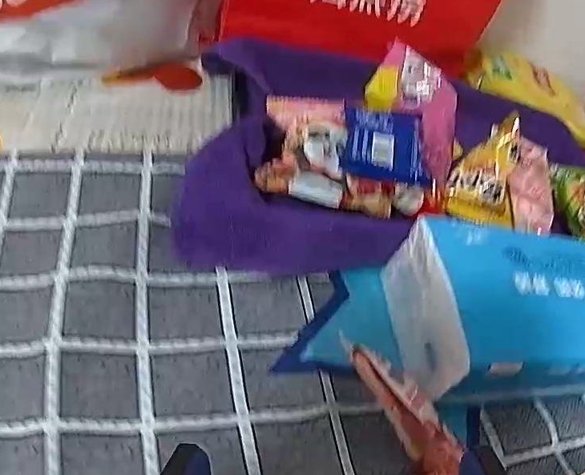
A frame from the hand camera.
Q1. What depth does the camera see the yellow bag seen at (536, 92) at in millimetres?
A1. Approx. 472 millimetres

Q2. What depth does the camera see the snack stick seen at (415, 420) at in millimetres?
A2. Approx. 193 millimetres

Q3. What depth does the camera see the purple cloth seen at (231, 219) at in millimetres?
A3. Approx. 245 millimetres

